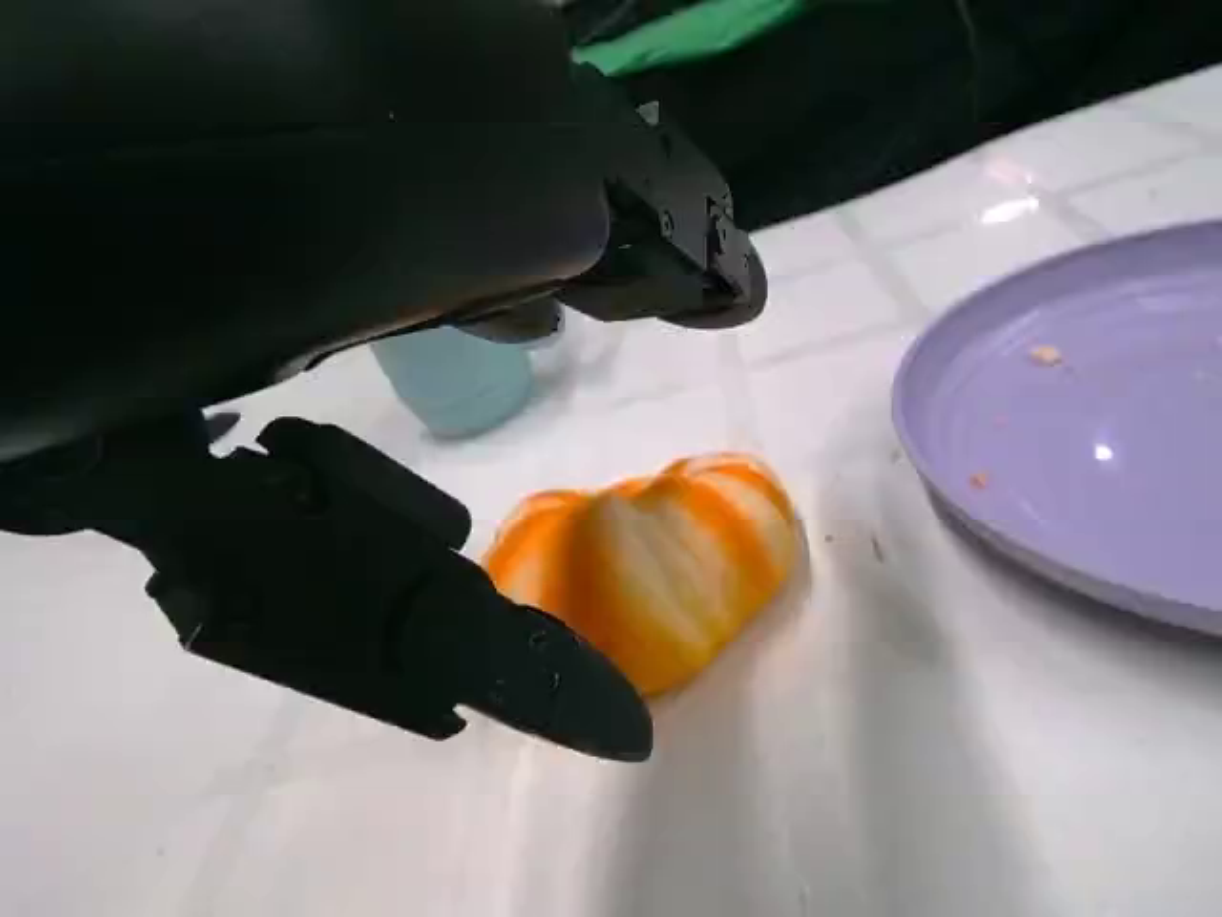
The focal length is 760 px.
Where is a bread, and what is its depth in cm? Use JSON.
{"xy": [650, 562], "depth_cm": 20.8}
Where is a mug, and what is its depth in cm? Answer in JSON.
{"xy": [461, 383], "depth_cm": 38.0}
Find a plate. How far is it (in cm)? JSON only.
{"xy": [1070, 440], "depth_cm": 24.6}
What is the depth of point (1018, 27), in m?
0.61
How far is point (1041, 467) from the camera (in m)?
0.24
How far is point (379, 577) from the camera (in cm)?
9.1
